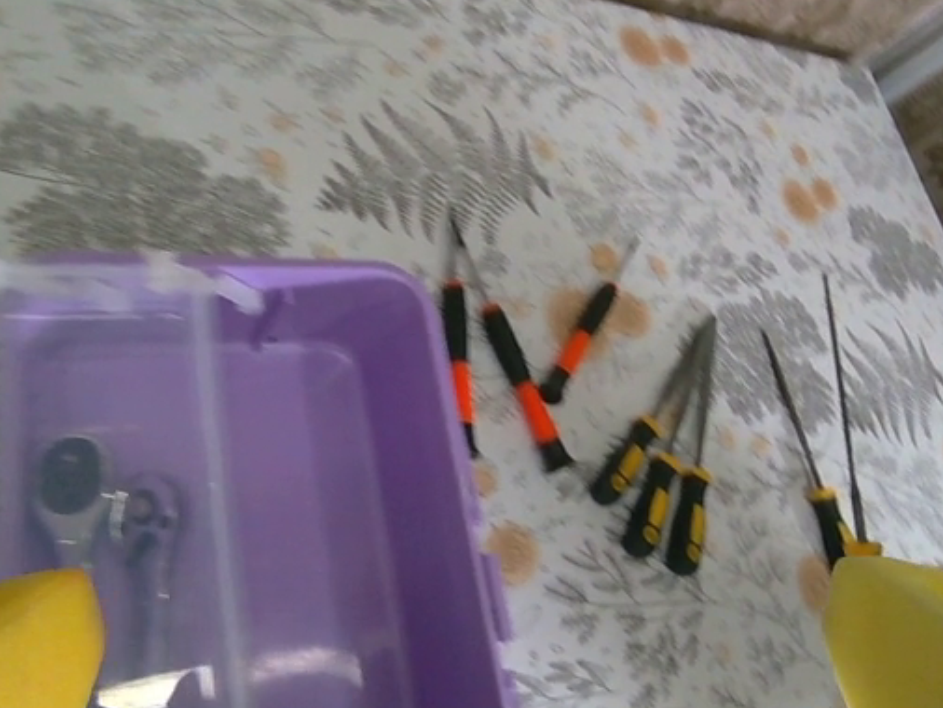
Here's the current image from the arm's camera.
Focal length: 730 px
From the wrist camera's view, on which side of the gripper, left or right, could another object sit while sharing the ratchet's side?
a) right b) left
b
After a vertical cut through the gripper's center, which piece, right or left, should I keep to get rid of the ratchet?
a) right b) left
a
